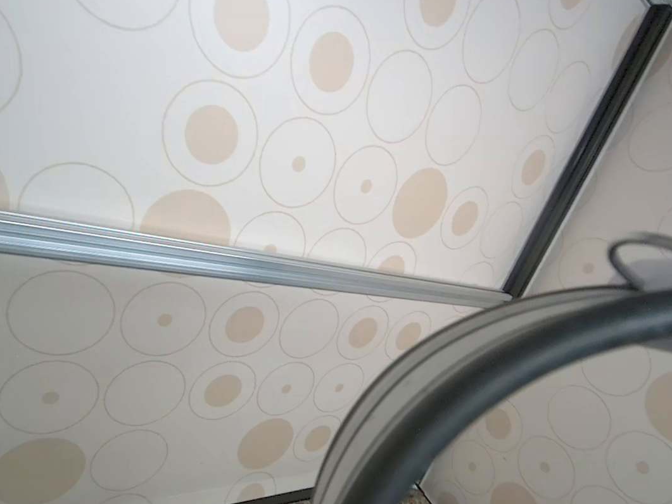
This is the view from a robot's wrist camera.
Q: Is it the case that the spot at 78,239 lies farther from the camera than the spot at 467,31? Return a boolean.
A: false
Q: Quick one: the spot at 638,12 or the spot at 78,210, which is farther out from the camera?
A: the spot at 638,12
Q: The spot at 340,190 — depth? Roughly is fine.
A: 23 in
